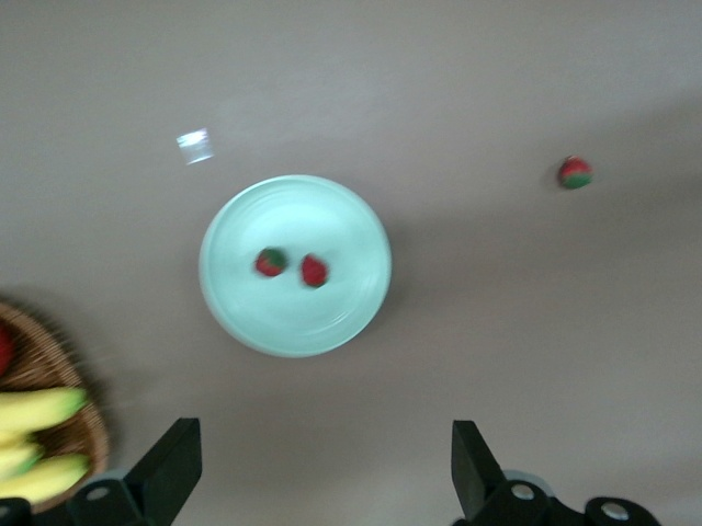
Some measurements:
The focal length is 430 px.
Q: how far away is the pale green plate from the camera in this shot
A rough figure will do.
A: About 46 cm from the camera.
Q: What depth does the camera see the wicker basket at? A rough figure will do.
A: 44 cm.
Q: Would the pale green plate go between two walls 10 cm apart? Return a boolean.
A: false
